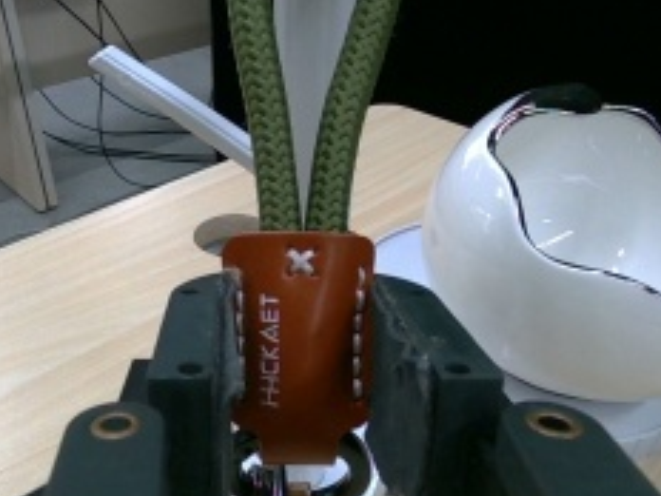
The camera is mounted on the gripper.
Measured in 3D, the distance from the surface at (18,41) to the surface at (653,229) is 55.8 inches.
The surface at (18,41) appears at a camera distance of 52.6 inches.
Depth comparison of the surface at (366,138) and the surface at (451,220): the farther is the surface at (366,138).
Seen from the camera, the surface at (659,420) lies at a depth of 10.3 inches.
